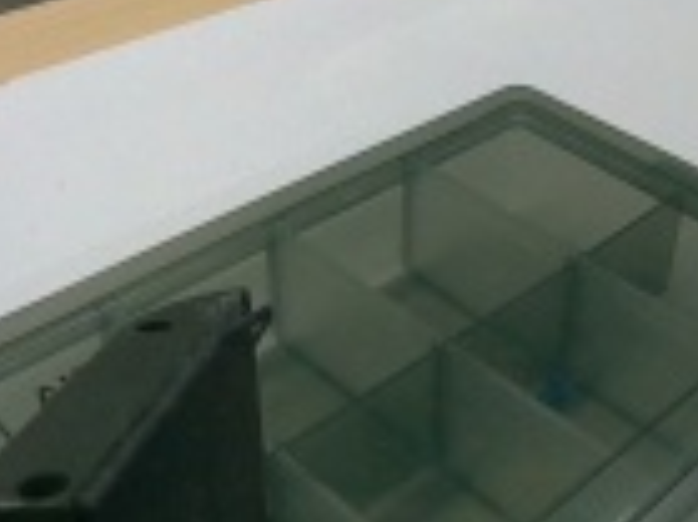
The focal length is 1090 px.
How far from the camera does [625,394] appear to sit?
0.278 meters

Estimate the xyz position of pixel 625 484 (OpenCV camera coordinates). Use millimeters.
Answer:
(55, 44, 209)

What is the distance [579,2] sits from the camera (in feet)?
1.647

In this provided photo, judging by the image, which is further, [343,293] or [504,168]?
[504,168]

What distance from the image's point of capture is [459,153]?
0.328 meters

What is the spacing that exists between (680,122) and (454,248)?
0.149m

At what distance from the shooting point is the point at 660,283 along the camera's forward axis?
0.312m

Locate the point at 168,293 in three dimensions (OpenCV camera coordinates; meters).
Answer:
(-0.043, 0.008, 0.277)

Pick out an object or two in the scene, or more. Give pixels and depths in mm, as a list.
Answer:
- box [434, 409]: 259 mm

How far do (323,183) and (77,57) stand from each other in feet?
0.611

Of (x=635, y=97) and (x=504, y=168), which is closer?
(x=504, y=168)

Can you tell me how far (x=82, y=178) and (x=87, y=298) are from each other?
12.7 centimetres

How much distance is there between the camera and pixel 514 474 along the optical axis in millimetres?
250

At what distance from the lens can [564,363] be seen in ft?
0.956

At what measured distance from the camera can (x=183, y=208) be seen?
368mm

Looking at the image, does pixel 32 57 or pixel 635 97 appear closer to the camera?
pixel 635 97

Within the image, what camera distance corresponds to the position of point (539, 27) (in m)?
0.479

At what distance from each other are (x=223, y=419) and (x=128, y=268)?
18.9 centimetres
